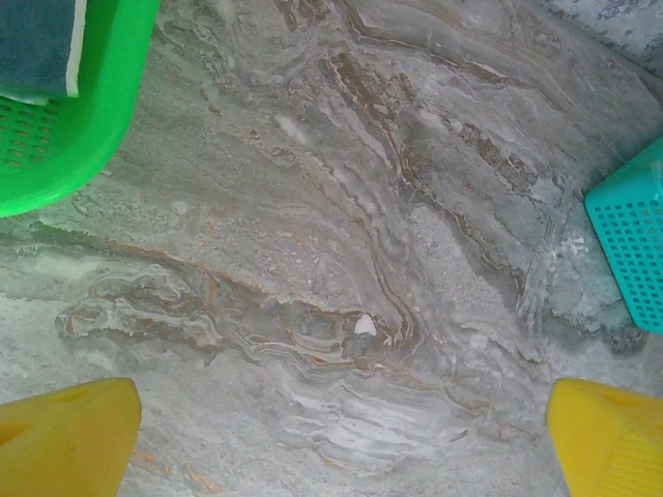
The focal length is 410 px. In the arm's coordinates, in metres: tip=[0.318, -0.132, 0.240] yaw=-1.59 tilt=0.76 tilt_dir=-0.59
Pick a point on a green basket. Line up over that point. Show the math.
Green basket: at (39, 149)
Where the gripper would land: (199, 345)
Gap right in the image: about -0.107 m
Gap up in the image: about 0.127 m
Image right, in the arm's axes = (cos(yaw), sin(yaw)) = (cos(-1.59), sin(-1.59)) = (-0.019, -1.000)
Image up, in the arm's axes = (-sin(yaw), cos(yaw)) = (1.000, -0.019)
Move = gap right * image right + gap up * image up = -0.107 * (-0.019, -1.000) + 0.127 * (1.000, -0.019) = (0.129, 0.105) m
New position = tip + move = (0.318, -0.132) + (0.129, 0.105) = (0.447, -0.027) m
Length of the move = sqrt(0.129^2 + 0.105^2) = 0.166 m
Already lined up (within 0.02 m)? 0.166 >= 0.02, so no
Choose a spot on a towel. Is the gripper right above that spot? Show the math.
Towel: at (39, 30)
Where the gripper would land: (199, 345)
Gap right in the image: about -0.107 m
Gap up in the image: about 0.186 m
Image right, in the arm's axes = (cos(yaw), sin(yaw)) = (cos(-1.59), sin(-1.59)) = (-0.019, -1.000)
Image up, in the arm's axes = (-sin(yaw), cos(yaw)) = (1.000, -0.019)
Move = gap right * image right + gap up * image up = -0.107 * (-0.019, -1.000) + 0.186 * (1.000, -0.019) = (0.188, 0.103) m
New position = tip + move = (0.318, -0.132) + (0.188, 0.103) = (0.506, -0.029) m
Length of the move = sqrt(0.188^2 + 0.103^2) = 0.214 m
Lined up (within 0.02 m)? 0.214 >= 0.02, so no
